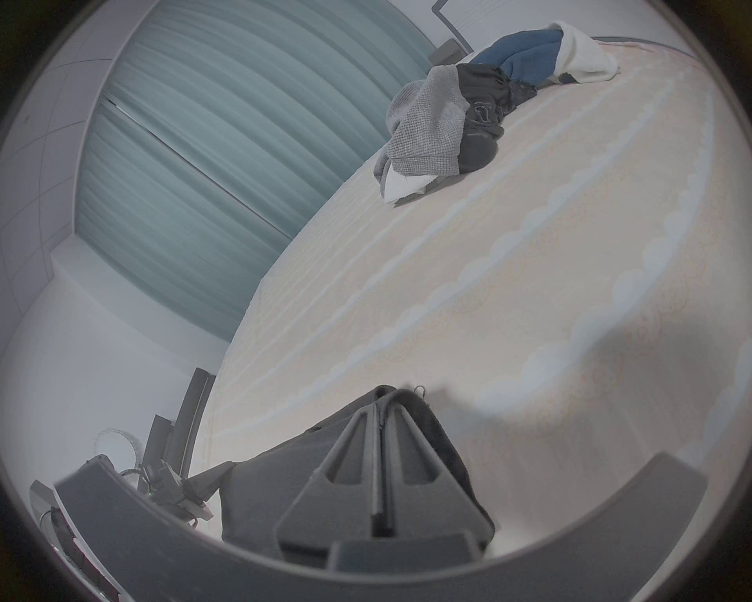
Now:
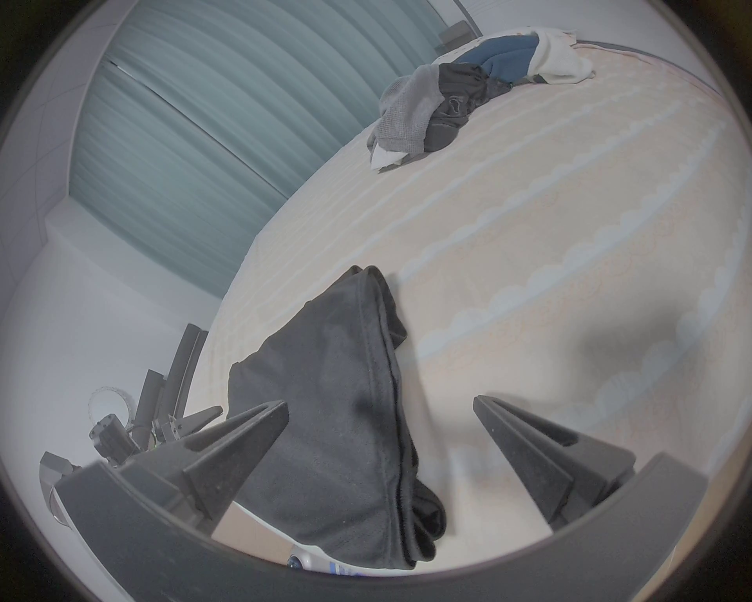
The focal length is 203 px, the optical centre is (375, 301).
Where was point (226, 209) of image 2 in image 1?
[231, 252]
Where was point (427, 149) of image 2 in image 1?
[462, 170]
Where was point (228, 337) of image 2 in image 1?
[227, 406]
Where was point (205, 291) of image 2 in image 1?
[213, 335]
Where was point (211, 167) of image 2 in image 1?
[213, 210]
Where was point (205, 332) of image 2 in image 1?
[213, 377]
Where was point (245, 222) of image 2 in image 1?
[250, 265]
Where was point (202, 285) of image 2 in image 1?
[210, 328]
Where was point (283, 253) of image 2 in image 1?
[283, 311]
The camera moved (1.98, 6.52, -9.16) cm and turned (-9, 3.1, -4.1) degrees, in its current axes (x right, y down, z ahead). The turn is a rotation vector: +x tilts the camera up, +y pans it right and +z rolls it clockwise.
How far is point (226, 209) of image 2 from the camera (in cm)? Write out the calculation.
In image 1: (231, 252)
Lens distortion: too large to triangulate
Estimated depth ≈ 139.0 cm
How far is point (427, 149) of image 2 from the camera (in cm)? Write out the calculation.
In image 1: (462, 170)
Lens distortion: too large to triangulate
Estimated depth ≈ 26.7 cm
